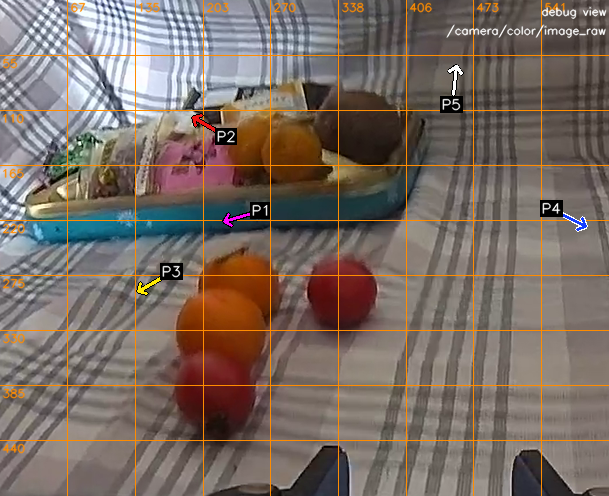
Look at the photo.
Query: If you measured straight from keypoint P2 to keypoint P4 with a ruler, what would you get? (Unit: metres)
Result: 0.312 m
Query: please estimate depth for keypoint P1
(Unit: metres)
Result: 0.427 m
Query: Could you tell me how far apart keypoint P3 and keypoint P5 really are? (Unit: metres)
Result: 0.332 m
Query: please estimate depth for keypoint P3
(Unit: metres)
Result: 0.370 m
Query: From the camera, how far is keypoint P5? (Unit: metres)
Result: 0.539 m
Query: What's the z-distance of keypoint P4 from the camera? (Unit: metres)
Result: 0.367 m
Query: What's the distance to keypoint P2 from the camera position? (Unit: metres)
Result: 0.519 m
